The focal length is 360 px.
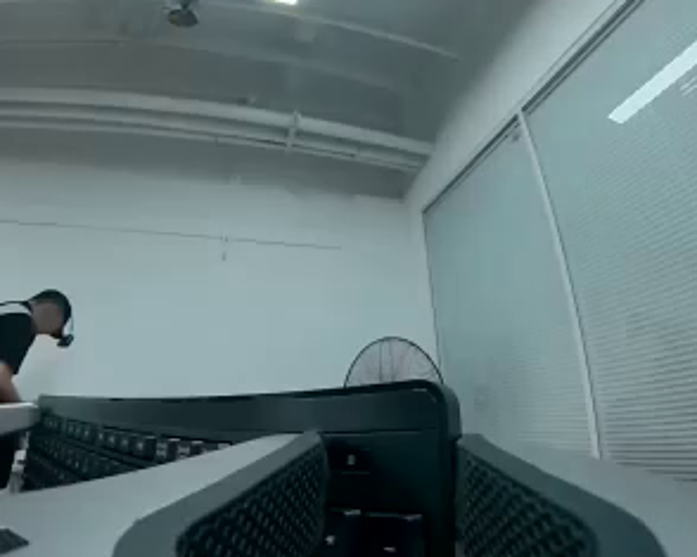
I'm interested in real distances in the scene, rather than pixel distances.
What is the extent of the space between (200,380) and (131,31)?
1.82 metres

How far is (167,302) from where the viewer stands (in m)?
1.53

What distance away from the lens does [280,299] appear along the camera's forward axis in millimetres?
1630

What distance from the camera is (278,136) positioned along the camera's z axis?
1.64 meters

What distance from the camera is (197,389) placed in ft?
5.02

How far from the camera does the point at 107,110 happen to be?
1.49 metres

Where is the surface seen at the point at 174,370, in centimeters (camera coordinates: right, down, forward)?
(-76.6, 40.8, 151.3)

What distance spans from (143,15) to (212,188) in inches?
43.91

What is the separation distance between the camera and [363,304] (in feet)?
5.59

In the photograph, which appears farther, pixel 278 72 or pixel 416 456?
pixel 278 72

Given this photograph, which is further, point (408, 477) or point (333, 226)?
point (333, 226)

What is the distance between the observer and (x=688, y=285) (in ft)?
1.58

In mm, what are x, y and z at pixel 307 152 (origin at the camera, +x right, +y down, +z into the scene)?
(-212, -611, 1695)

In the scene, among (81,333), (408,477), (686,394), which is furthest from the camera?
(81,333)

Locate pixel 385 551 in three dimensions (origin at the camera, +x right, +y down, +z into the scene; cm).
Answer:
(0.9, 8.5, 9.8)

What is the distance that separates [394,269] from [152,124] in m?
1.36

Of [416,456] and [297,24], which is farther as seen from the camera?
[297,24]

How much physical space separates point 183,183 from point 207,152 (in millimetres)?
184

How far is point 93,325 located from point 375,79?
1939 mm

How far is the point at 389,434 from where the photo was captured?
0.340ft

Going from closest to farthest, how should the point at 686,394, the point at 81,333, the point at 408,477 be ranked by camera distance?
1. the point at 408,477
2. the point at 686,394
3. the point at 81,333

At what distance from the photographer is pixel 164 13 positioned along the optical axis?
1.59 meters

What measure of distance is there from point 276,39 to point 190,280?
137.3cm
